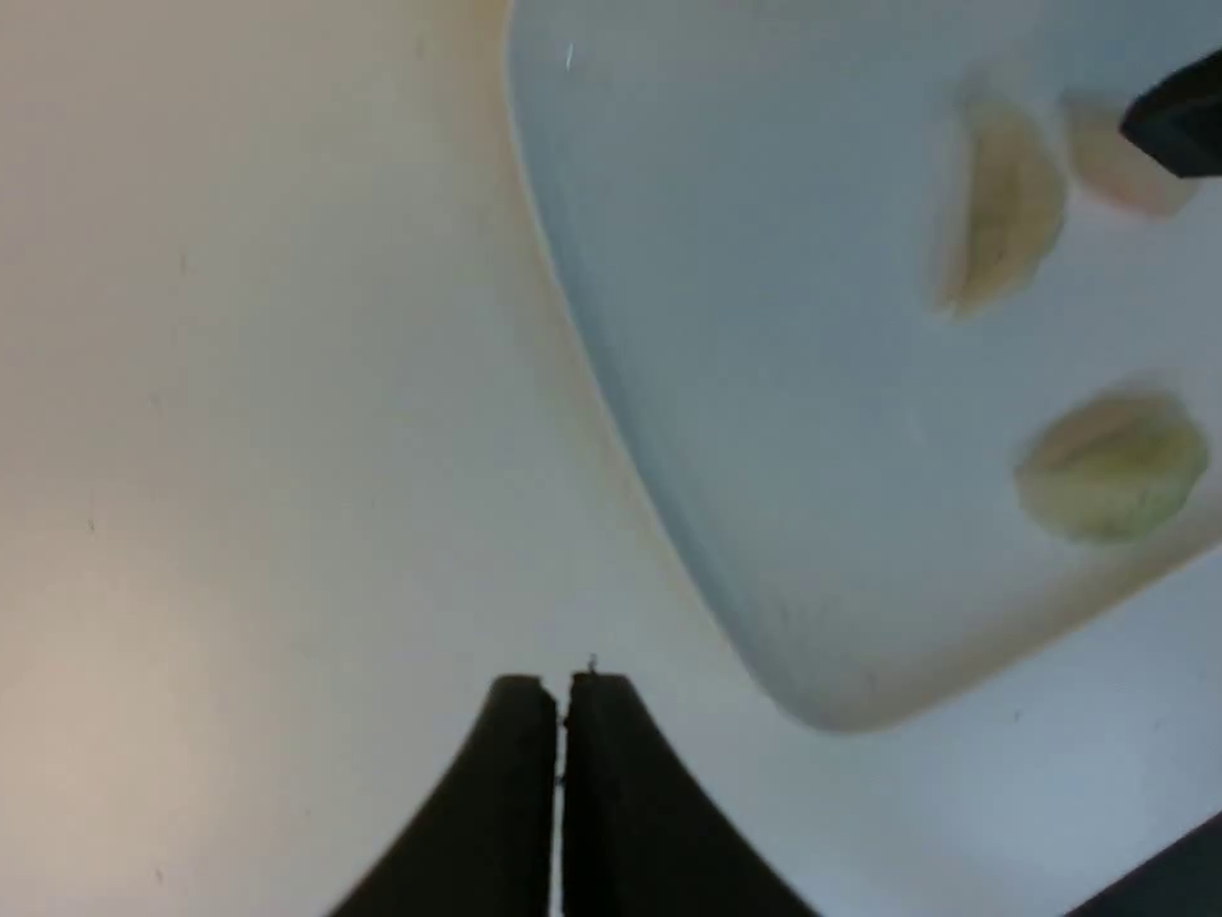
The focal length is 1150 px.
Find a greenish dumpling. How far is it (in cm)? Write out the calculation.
Location: (1115, 466)
Endpoints: (1043, 525), (1187, 409)
Size in pixels = √((1187 - 1043)² + (525 - 409)²) = 185 px
True size ≈ 5.6 cm
Depth = focal length · true size / size in pixels = 1150 · 5.6 / 185 = 34.8 cm
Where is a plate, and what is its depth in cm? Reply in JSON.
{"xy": [738, 382], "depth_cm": 33.3}
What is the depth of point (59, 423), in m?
0.30
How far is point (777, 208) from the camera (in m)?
0.33
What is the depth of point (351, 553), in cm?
32.0
